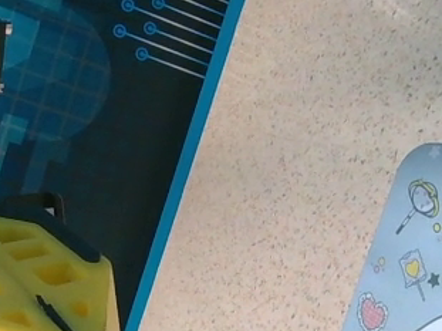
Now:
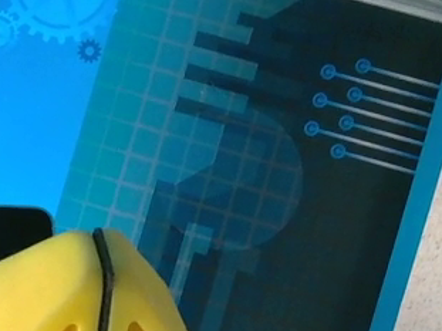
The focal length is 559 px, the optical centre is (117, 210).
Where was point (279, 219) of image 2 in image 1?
[88, 113]
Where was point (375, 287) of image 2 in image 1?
[168, 177]
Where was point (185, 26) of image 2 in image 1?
out of view
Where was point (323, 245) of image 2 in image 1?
[126, 138]
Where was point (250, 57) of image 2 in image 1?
out of view
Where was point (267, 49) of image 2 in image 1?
out of view
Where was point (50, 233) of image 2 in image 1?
moved
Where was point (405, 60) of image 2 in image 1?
out of view
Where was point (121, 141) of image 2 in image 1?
out of view
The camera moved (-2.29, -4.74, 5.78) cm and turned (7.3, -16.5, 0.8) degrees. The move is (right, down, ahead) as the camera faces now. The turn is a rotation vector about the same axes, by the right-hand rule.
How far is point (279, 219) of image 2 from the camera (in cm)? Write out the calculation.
Match in image 1: (88, 113)
Lens distortion: small
Corrected for the turn = (88, 113) rotated by (-7.3, 16.5, -0.8) degrees = (250, 183)
Parallax in y = 183 - 219 = -36 px
Pixels from centre = 183 - 210 = -27 px
Depth = (focal length * move down - pixels from centre * move ahead) / parallax = (559 * (-4.74) - (-27) * 5.78) / (-36) = (-2649.66 - (-156.06)) / (-36) = -2493.6 / (-36) = 69.3 cm
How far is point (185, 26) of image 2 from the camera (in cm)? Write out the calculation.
Match in image 1: out of view, so can't triangulate
Depth ≈ 70.3 cm
